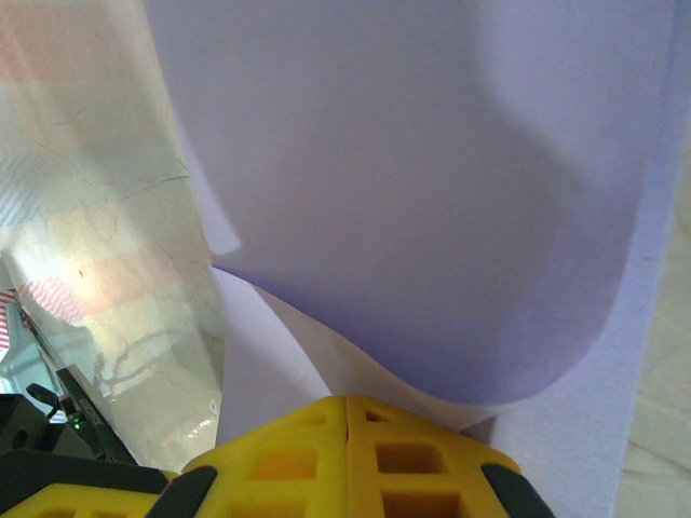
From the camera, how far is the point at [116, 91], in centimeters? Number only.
12.3

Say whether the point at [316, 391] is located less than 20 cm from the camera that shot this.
Yes.

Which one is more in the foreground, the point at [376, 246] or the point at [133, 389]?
point at [376, 246]

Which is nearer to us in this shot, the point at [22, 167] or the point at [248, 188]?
point at [248, 188]

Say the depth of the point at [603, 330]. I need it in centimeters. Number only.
5.1

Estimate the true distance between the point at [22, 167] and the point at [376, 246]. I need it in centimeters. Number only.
27.1

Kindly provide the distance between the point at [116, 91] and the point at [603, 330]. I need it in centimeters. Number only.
13.4

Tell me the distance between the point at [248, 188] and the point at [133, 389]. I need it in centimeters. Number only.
20.8

